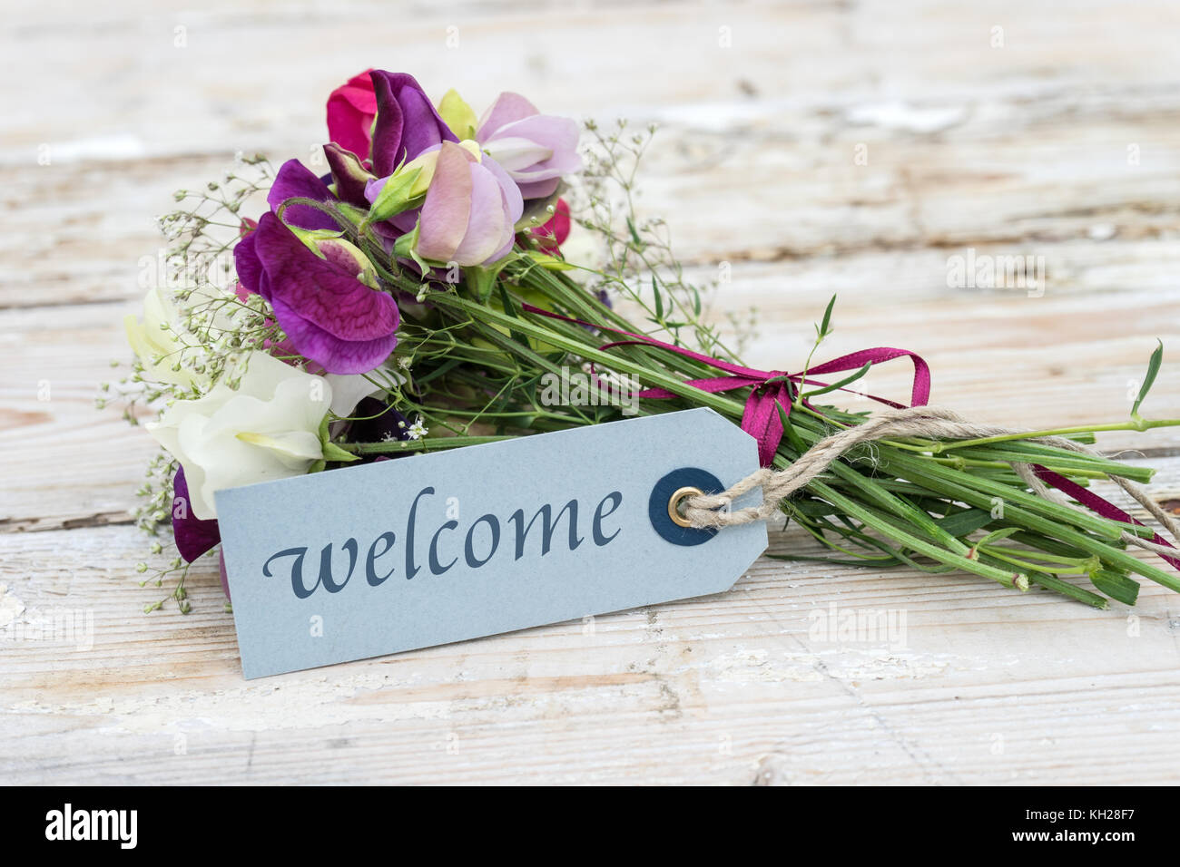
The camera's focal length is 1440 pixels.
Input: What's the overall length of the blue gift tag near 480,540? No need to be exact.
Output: 5 inches
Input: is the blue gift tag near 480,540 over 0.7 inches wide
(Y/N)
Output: Y
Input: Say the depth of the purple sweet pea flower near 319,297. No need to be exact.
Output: 12 inches
